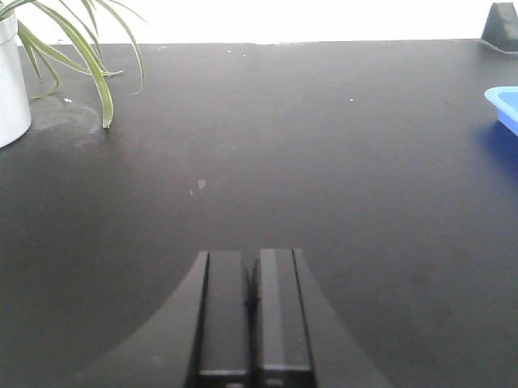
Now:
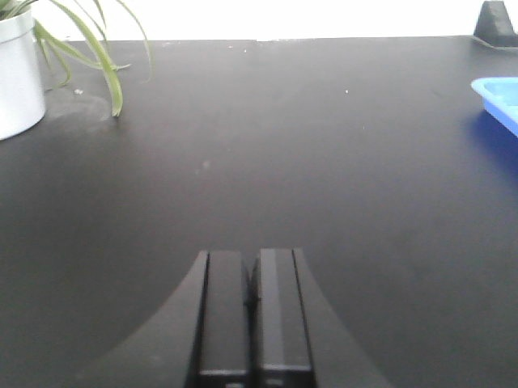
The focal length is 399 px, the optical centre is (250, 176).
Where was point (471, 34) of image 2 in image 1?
[479, 38]
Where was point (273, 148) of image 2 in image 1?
[274, 163]
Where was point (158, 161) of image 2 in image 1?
[150, 178]
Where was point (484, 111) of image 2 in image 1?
[498, 123]
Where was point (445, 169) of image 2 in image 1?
[461, 188]
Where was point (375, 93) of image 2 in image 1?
[382, 102]
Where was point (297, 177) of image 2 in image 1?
[301, 197]
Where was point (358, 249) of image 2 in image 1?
[370, 283]
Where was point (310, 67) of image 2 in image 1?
[312, 73]
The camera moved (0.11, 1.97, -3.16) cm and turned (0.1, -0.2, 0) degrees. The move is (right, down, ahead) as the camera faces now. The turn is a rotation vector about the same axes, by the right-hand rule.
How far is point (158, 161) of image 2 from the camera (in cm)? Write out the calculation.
Same point in image 1: (150, 178)
Lens distortion: small
With the camera's turn undone = (150, 178) rotated by (-0.1, 0.2, 0) degrees = (151, 179)
Parallax in y = 179 - 161 = 18 px
Pixels from centre = 179 - 176 = 3 px
Depth = (focal length × move down - pixels from centre × move ahead) / parallax = (399 × 1.97 - 3 × (-3.16)) / 18 = (786.03 - (-9.48)) / 18 = 795.51 / 18 = 44.2 cm
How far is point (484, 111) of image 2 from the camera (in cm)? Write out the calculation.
Same point in image 1: (498, 123)
Lens distortion: small
With the camera's turn undone = (498, 123) rotated by (-0.1, 0.2, 0) degrees = (500, 124)
Parallax in x = 500 - 484 = 16 px
Pixels from centre = 500 - 250 = 250 px
Depth = (focal length × move right - pixels from centre × move ahead) / parallax = (399 × 0.11 - 250 × (-3.16)) / 16 = (43.89 - (-790)) / 16 = 833.89 / 16 = 52.1 cm
